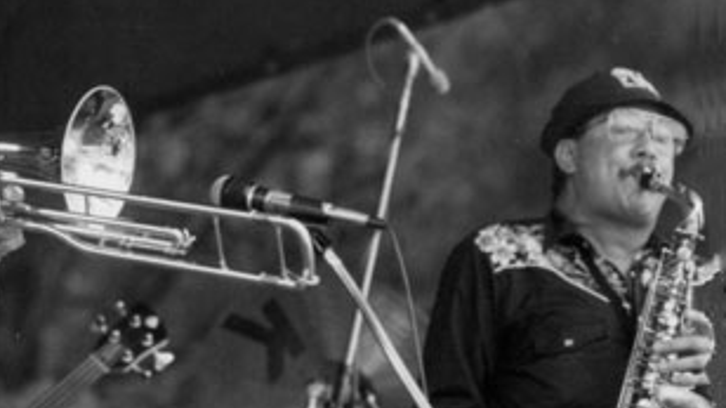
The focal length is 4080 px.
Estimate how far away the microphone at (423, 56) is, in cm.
956.0
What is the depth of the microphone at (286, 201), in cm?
613.1
